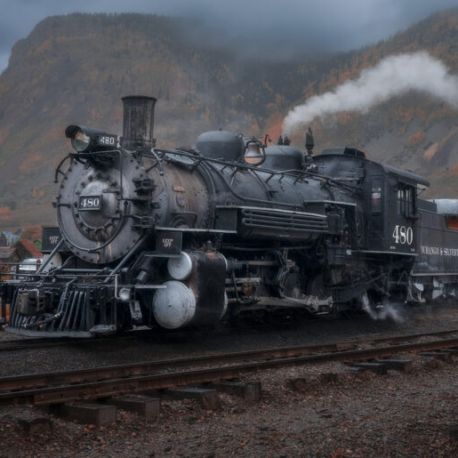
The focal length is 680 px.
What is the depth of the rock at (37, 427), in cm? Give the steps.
Endpoints: (17, 423), (52, 423)
Physical span: about 31.2 cm
Span in the image = 52 - 17 = 35 px
Distance = focal length * physical span / span in the image = 680 * 31.2 / 35 = 606.2 cm
